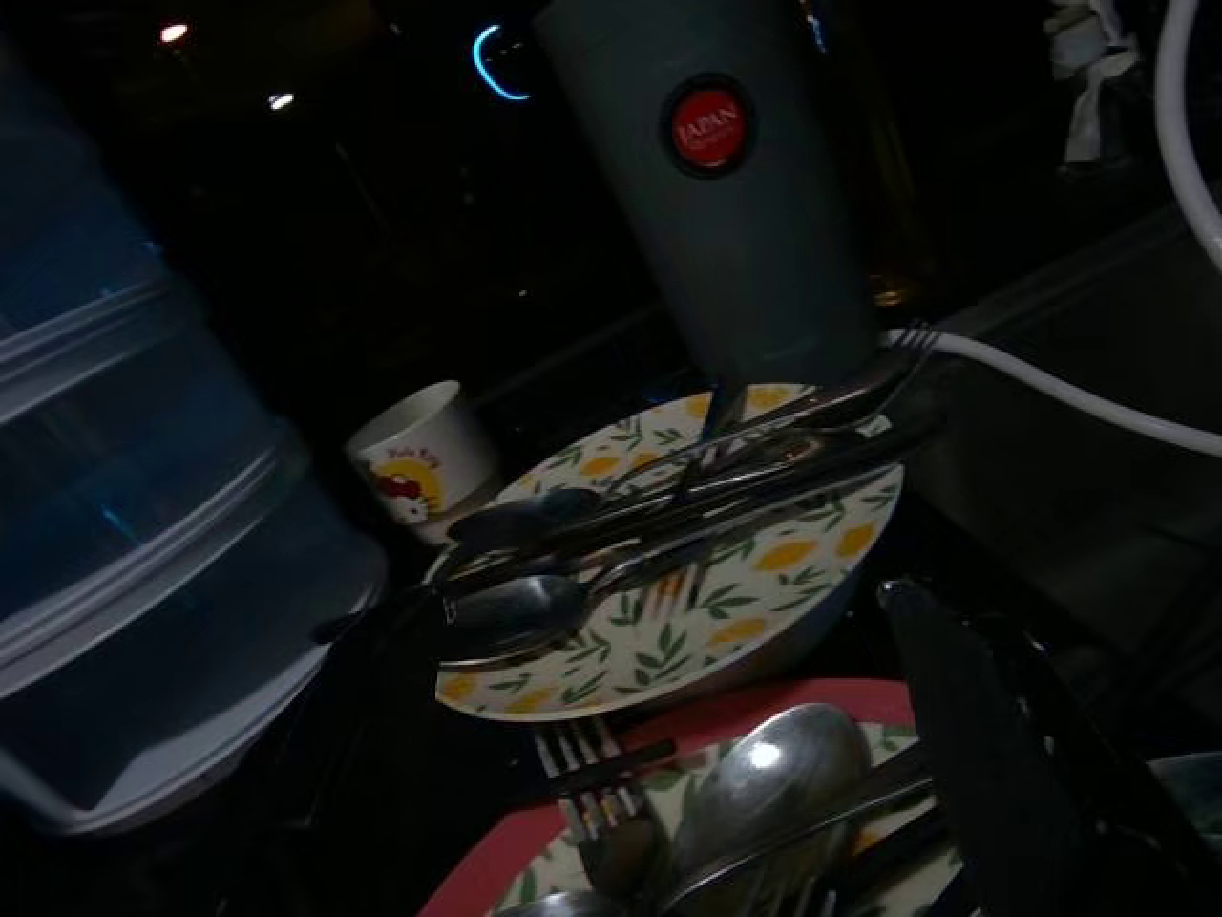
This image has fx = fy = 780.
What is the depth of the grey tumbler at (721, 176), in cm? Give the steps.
Physical span ≈ 10.5 cm
Opposite edges: (631, 220), (820, 129)
Apparent span = sqrt((820 - 631)^2 + (220 - 129)^2) = 210 px
Distance from the camera = focal length * physical span / apparent span = 780 * 10.5 / 210 = 39.0 cm
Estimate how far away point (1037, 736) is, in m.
0.073
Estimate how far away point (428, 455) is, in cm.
45.5
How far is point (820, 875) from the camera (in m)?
0.168
